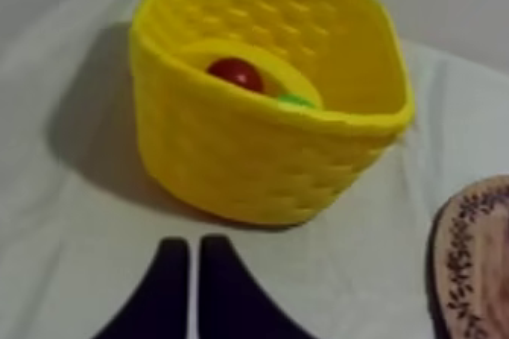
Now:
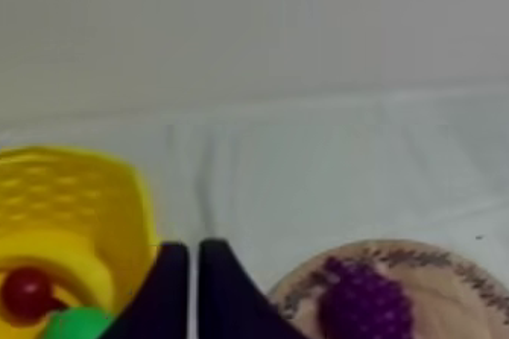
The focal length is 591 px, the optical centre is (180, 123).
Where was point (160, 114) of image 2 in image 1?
hidden
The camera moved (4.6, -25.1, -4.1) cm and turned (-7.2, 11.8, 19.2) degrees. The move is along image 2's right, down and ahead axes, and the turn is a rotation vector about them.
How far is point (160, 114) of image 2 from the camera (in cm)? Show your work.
In image 1: hidden, so can't triangulate
Depth by eye: about 73.1 cm
